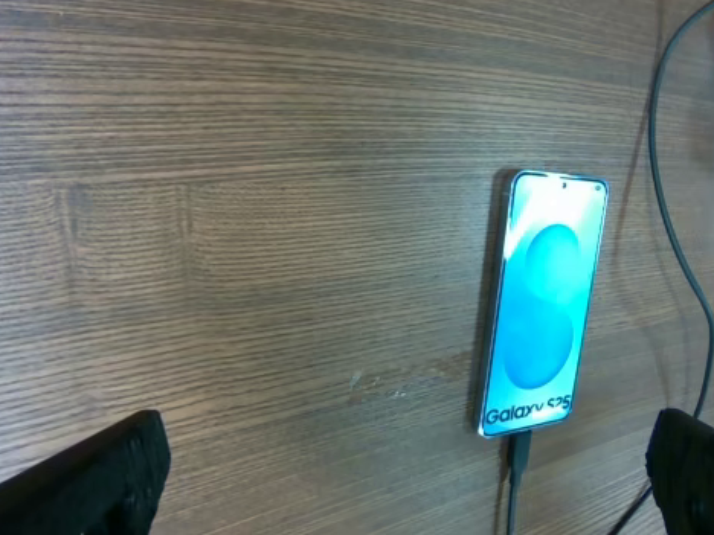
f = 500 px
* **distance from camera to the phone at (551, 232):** 26.3 cm
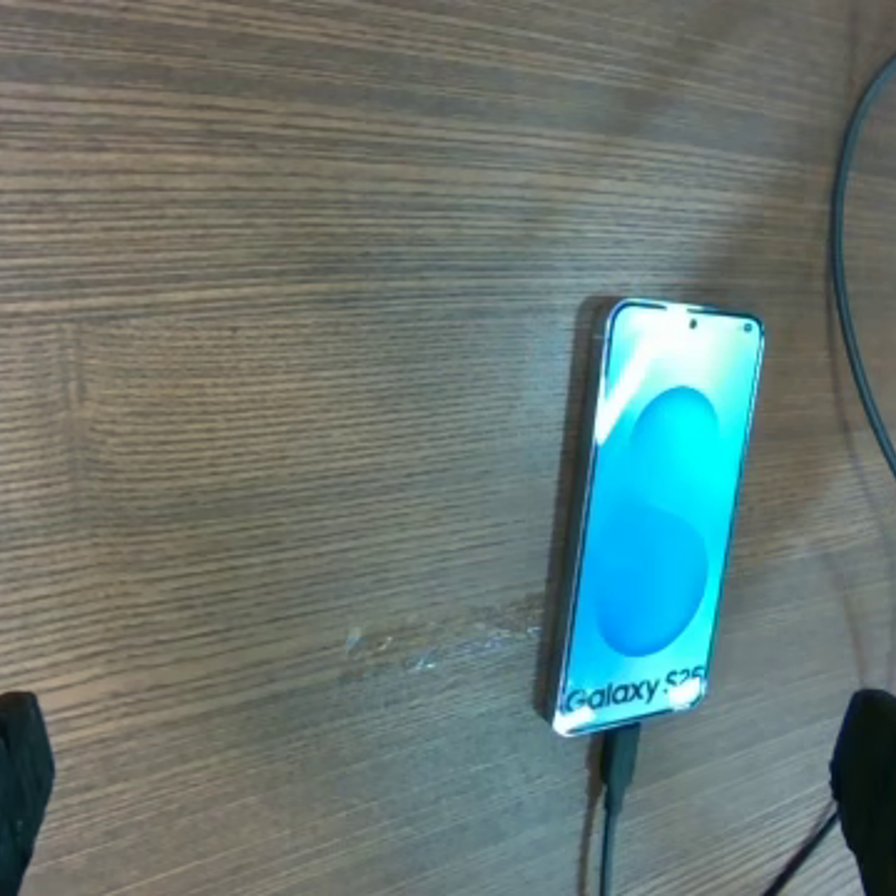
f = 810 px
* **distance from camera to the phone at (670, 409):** 26.4 cm
